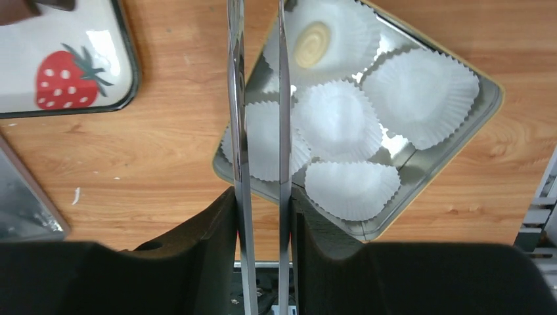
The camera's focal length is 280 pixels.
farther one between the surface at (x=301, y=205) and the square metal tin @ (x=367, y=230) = square metal tin @ (x=367, y=230)
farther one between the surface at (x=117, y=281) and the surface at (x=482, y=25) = surface at (x=482, y=25)
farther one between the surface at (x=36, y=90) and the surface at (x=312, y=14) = surface at (x=36, y=90)
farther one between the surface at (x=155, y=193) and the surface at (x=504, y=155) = surface at (x=155, y=193)
